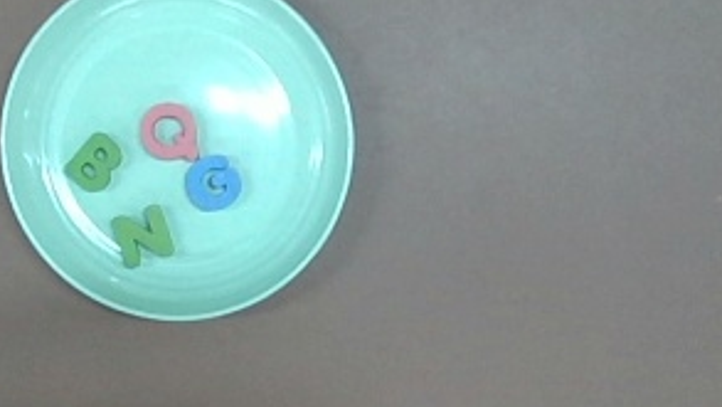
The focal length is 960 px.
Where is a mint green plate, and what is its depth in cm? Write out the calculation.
Pixel: (183, 210)
Edge pixels: (1, 143), (353, 143)
Apparent size = 353 - 1 = 352 px
Actual size ~ 20.0 cm
Depth = focal length * actual size / apparent size = 960 * 20.0 / 352 = 54.5 cm
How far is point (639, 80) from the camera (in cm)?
55.2
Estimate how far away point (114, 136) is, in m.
0.56
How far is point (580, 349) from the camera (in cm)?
57.2
